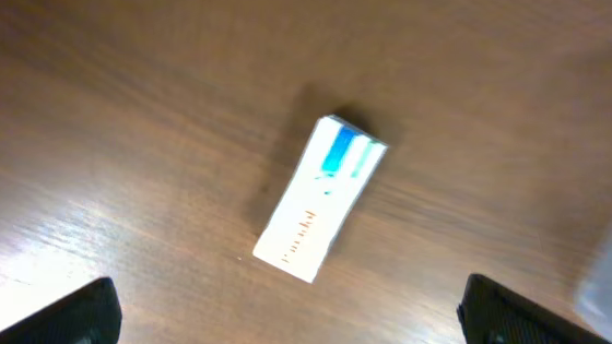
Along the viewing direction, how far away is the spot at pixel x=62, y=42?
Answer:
The range from the camera to the spot at pixel x=62, y=42 is 27.6 centimeters.
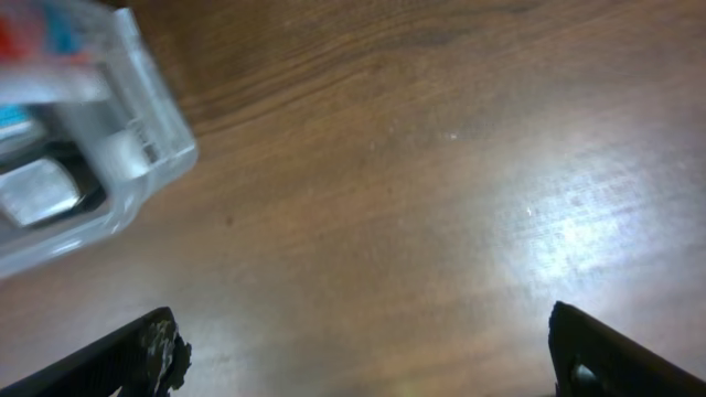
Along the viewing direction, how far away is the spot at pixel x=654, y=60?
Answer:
The range from the camera to the spot at pixel x=654, y=60 is 21.9 centimeters.
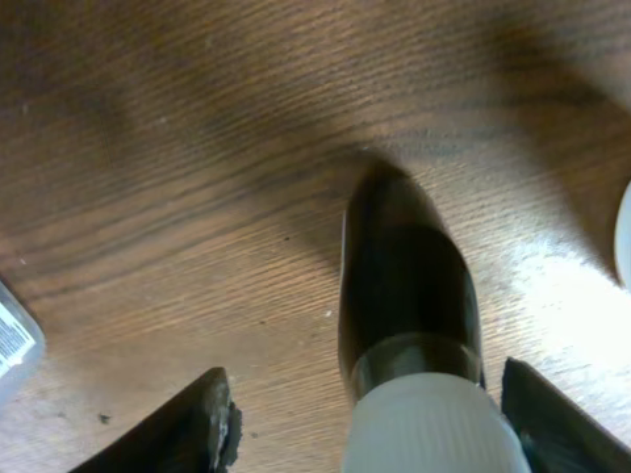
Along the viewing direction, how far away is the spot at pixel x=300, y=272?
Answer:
The range from the camera to the spot at pixel x=300, y=272 is 17.0 centimeters.
